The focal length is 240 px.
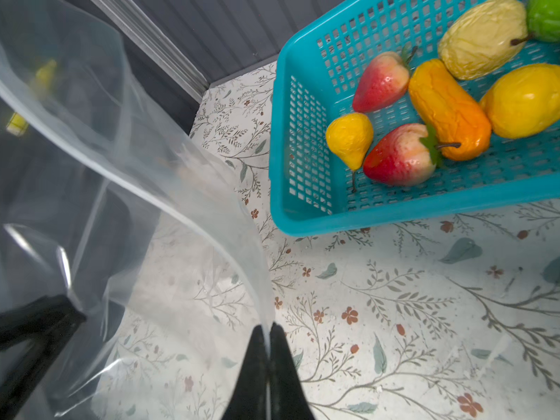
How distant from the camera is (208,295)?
0.380m

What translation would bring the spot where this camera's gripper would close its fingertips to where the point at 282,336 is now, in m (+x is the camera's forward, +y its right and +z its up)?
(-0.009, 0.006, 0.005)

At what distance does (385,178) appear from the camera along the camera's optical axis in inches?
10.25

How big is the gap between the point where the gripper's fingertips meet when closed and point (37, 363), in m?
0.094

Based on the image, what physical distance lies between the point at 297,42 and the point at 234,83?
0.981 feet

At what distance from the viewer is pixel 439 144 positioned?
0.241 metres

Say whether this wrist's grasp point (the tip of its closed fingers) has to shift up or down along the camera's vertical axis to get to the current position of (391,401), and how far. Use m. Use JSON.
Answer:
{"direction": "down", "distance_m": 0.113}

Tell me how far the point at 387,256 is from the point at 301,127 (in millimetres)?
175

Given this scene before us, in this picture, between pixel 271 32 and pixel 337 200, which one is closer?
pixel 337 200

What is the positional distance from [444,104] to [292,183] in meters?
0.168

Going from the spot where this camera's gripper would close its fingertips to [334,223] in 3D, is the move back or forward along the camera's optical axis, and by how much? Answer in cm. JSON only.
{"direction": "forward", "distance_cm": 9.5}

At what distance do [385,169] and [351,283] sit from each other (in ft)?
0.405

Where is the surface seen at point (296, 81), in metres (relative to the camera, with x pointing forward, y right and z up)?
(0.318, 0.022, 0.164)

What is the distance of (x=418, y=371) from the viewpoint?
0.217 meters

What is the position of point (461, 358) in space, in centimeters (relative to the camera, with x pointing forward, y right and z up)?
(20.6, 15.1, -11.6)

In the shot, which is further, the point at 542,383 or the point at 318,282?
the point at 318,282

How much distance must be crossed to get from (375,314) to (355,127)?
19.4 centimetres

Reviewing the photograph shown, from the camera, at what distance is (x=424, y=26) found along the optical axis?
0.283 m

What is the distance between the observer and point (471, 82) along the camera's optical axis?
0.276 meters

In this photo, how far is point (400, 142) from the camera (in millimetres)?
238

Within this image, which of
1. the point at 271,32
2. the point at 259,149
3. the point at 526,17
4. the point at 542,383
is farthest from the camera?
the point at 271,32

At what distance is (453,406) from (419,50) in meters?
0.351

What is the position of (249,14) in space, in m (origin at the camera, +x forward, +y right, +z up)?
(0.474, -0.064, 0.377)

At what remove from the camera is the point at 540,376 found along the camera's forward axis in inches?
7.20

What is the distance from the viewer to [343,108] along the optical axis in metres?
0.363

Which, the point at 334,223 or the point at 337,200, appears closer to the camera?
the point at 334,223

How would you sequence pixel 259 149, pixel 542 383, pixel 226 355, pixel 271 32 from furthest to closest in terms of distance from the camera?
pixel 271 32
pixel 259 149
pixel 226 355
pixel 542 383
